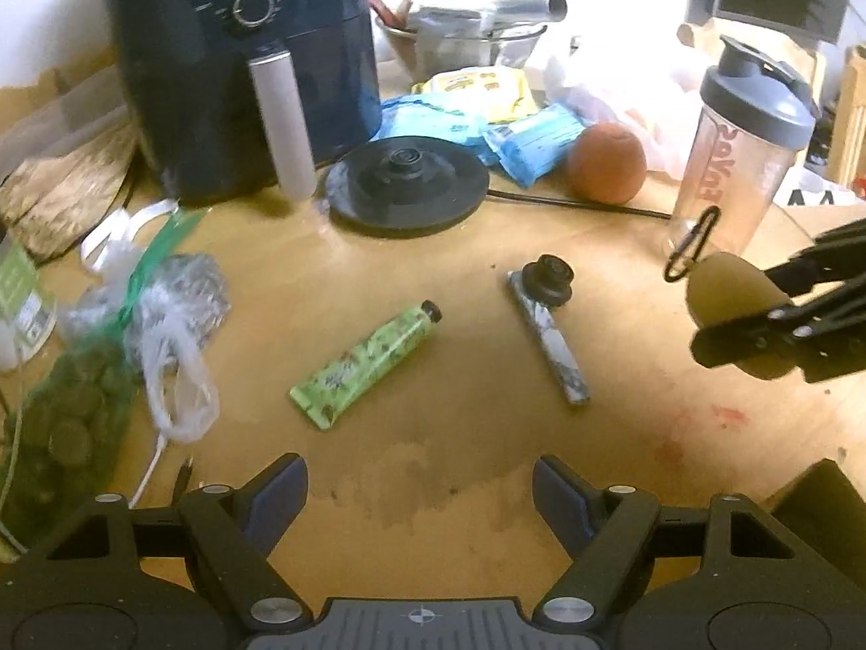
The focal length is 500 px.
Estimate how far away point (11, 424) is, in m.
0.249
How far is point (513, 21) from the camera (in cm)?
44.6
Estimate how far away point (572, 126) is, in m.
0.461
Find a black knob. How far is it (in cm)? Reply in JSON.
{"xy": [548, 282], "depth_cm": 34.5}
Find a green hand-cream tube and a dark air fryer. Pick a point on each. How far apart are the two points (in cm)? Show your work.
Green hand-cream tube: pixel (362, 367), depth ≈ 31.0 cm
Dark air fryer: pixel (243, 41), depth ≈ 32.8 cm
Gap across the image ≈ 28.5 cm
Depth gap = 32.8 - 31.0 = 1.8 cm
Total distance = √(gap across the image² + depth gap²) = √(28.5² + 1.8²) = 28.6 cm
